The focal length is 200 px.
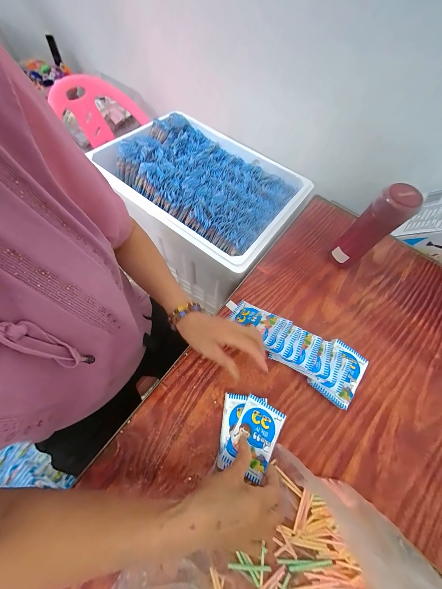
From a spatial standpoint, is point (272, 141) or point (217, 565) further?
point (272, 141)

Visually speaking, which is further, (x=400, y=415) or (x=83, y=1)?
(x=83, y=1)

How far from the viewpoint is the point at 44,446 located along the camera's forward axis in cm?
40.7

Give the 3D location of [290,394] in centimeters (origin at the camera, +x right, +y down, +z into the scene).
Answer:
(12.9, 18.5, 37.0)

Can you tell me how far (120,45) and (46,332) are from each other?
1225mm

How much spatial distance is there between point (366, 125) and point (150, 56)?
0.832 metres

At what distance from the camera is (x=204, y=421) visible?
347 mm

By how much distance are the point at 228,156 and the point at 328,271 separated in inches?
20.67

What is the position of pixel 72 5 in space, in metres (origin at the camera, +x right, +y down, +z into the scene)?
(-0.594, -1.156, 0.802)

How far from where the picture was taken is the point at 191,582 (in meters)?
0.260

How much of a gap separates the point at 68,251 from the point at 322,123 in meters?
0.639

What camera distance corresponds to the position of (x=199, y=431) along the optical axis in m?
0.341

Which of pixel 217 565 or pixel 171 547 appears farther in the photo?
pixel 217 565

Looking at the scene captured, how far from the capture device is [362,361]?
38.2 centimetres

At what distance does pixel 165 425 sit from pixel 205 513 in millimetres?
138

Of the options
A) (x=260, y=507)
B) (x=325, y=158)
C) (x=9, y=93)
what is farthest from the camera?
(x=325, y=158)

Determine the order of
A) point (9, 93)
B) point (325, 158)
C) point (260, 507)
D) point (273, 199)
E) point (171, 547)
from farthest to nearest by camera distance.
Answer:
point (325, 158), point (273, 199), point (260, 507), point (171, 547), point (9, 93)

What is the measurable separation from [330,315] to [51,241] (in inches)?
18.81

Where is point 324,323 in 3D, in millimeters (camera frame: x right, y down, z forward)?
(223, 62, 434)

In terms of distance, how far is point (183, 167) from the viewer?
62.3 centimetres

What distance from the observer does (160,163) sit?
61.1 cm

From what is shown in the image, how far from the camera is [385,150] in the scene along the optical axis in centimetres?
51.1

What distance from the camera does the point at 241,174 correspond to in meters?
0.639
